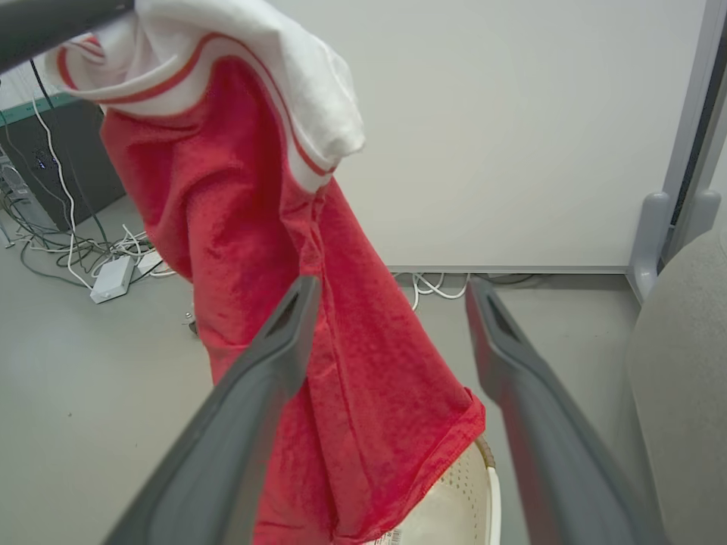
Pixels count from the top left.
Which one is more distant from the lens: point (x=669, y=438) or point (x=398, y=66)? point (x=398, y=66)
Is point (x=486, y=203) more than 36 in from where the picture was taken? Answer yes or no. no
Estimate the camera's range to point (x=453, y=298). approx. 34.2 in
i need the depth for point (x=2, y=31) approx. 4.0 in
